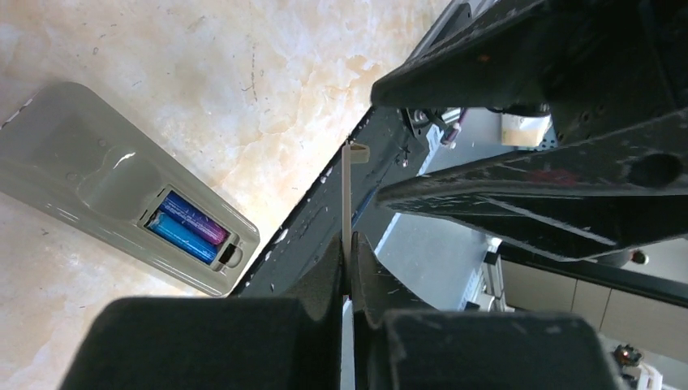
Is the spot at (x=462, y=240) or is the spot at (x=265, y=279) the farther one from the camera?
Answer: spot at (x=462, y=240)
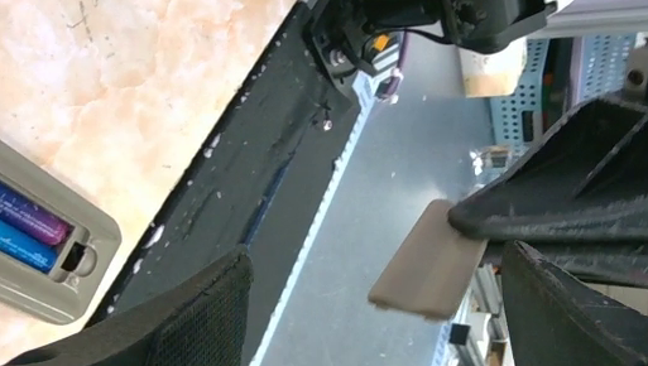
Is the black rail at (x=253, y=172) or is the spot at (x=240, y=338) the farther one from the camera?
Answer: black rail at (x=253, y=172)
